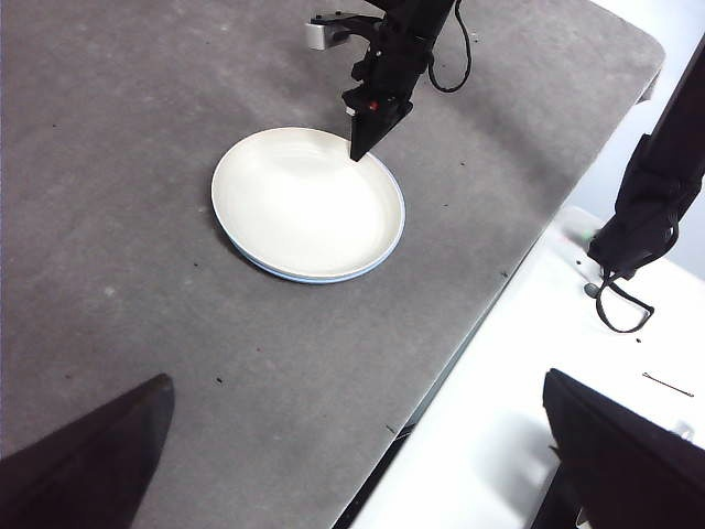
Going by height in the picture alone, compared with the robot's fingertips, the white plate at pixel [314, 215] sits higher.
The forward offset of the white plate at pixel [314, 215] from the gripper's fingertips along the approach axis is 16.8 in.
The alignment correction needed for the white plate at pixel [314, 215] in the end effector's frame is 2.0 in left and 2.7 in down.
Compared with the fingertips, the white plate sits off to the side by 2.0 in left.
